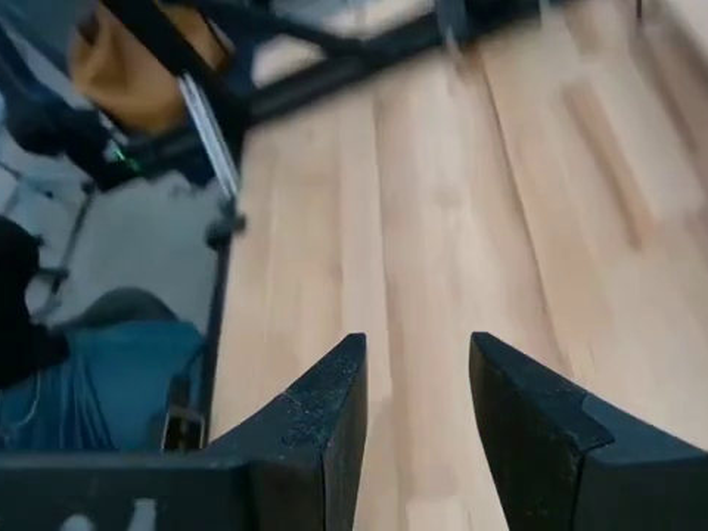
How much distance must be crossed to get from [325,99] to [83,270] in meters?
2.095

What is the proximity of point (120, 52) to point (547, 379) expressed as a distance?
1.450 metres

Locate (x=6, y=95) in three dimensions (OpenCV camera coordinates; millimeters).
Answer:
(-443, -218, 634)

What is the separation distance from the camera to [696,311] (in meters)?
0.322

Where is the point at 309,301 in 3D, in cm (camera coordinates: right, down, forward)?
(-4.5, 3.7, 48.9)

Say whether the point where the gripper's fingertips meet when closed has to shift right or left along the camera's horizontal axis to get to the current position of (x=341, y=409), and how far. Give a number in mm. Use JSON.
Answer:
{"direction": "left", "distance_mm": 18}

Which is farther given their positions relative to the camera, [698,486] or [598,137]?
[598,137]

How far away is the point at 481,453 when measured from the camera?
1.136 feet

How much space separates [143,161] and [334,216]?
0.385m

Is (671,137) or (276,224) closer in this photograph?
(671,137)

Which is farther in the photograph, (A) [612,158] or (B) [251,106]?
(B) [251,106]

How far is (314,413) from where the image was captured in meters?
0.068

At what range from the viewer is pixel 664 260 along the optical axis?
0.347 meters

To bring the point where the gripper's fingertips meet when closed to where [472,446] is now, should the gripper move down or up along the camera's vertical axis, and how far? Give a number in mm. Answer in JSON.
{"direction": "down", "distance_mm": 116}

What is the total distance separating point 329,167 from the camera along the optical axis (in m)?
0.571

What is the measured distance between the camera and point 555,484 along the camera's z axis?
0.065 meters

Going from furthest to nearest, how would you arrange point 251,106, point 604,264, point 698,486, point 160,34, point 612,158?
point 251,106, point 160,34, point 612,158, point 604,264, point 698,486

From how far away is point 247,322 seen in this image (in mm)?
515

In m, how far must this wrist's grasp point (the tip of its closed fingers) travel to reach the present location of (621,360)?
0.287

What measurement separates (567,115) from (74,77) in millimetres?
1265

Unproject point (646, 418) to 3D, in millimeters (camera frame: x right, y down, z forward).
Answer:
(196, 102, 308)

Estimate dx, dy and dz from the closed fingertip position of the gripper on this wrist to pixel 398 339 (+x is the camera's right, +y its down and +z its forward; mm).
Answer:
(24, 47, 313)

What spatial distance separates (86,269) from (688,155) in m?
2.464

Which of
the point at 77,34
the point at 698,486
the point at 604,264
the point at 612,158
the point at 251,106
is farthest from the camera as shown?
the point at 77,34

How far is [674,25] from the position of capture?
0.436 m

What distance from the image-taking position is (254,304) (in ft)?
1.713

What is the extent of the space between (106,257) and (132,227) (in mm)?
175
